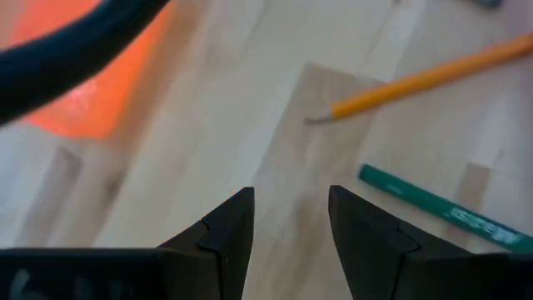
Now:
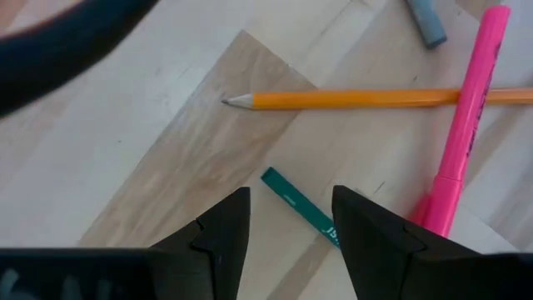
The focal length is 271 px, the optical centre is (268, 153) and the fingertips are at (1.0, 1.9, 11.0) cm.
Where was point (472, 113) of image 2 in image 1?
out of view
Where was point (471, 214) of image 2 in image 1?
out of view
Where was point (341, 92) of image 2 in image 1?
[412, 76]
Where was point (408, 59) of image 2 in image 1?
[471, 28]
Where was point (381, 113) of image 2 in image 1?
[464, 83]
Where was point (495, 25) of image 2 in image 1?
out of view
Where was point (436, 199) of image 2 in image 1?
out of view
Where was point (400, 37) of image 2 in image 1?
[455, 15]
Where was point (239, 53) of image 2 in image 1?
[309, 81]
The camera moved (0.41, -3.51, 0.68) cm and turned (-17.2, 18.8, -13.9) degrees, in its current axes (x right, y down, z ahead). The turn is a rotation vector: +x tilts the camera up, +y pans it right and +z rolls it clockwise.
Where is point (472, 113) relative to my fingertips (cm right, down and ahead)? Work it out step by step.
In image 1: out of view, so can't triangulate
Estimated depth ≈ 11.4 cm
Right of the camera = (x − centre x) × depth / focal length = (472 − 268) × 11.4 / 271 = 8.6 cm
Down from the camera = (y − centre y) × depth / focal length = (113 − 153) × 11.4 / 271 = -1.7 cm
Offset = (right, down, depth) − fingertips = (8.6, -1.7, 11.4) − (1.0, 1.9, 11.0) = (7.6, -3.6, 0.4) cm
Would the fingertips close on that exact spot? no
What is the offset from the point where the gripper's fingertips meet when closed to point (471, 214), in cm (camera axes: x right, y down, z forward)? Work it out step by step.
In image 1: out of view, so can't triangulate
Estimated depth ≈ 13.3 cm
Right of the camera ≈ 10.2 cm
Down from the camera ≈ 3.1 cm
Offset = (right, down, depth) − fingertips = (10.2, 3.1, 13.3) − (1.0, 1.9, 11.0) = (9.2, 1.2, 2.3) cm
Would the fingertips close on that exact spot? no
